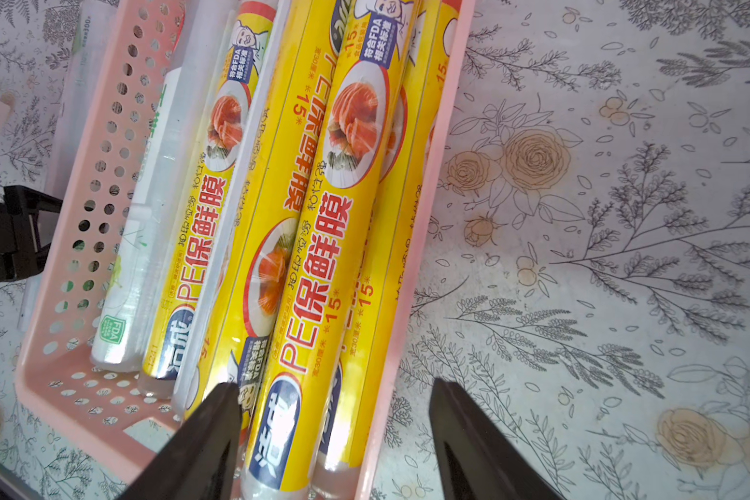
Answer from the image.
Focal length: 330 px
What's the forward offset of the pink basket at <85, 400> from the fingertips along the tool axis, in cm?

8.8

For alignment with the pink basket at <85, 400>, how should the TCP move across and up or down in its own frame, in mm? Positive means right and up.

-176, -122

